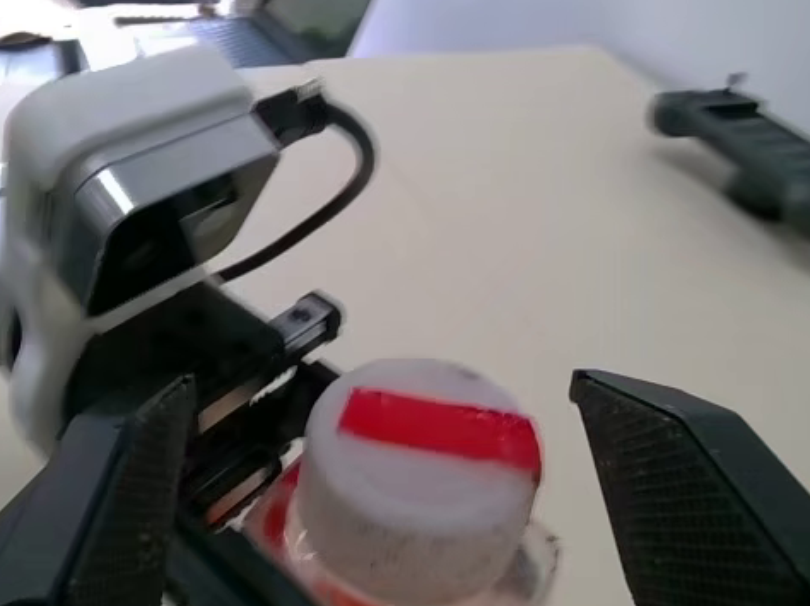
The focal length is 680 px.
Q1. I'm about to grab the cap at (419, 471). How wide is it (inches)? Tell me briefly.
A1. The width of the cap at (419, 471) is 1.4 in.

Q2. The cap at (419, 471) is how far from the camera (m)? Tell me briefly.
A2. The range from the camera to the cap at (419, 471) is 0.105 m.

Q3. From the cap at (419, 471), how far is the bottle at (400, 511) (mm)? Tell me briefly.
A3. The real-world distance between the cap at (419, 471) and the bottle at (400, 511) is approximately 7 mm.

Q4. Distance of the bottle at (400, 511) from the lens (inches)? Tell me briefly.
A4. The distance from the camera to the bottle at (400, 511) is 4.0 in.

